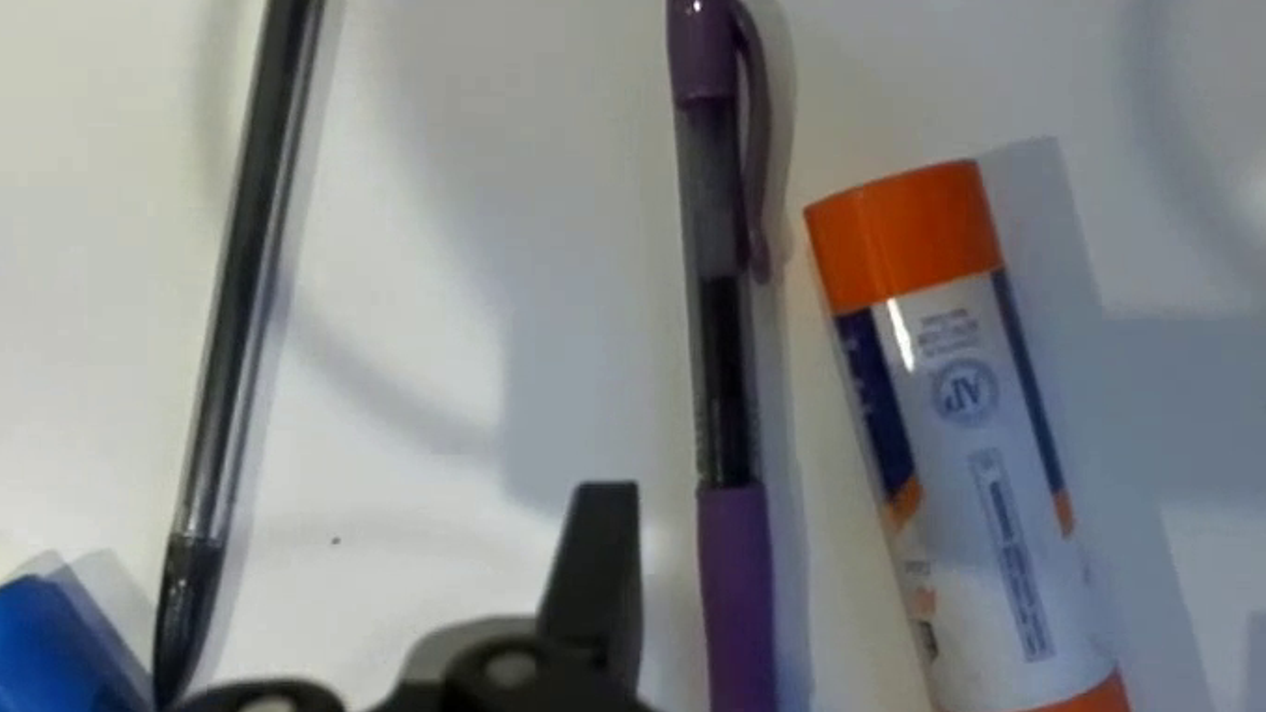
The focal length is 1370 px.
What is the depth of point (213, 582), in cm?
23.2
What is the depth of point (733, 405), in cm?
21.9
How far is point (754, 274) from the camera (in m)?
0.23
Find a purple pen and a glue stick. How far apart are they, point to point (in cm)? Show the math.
Purple pen: pixel (715, 41), depth ~ 21.8 cm
Glue stick: pixel (963, 461), depth ~ 19.1 cm
Gap in the image plane ~ 7.4 cm
Depth gap = 21.8 - 19.1 = 2.7 cm
Total distance = sqrt(gap in the image plane**2 + depth gap**2) = sqrt(7.4**2 + 2.7**2) = 7.9 cm
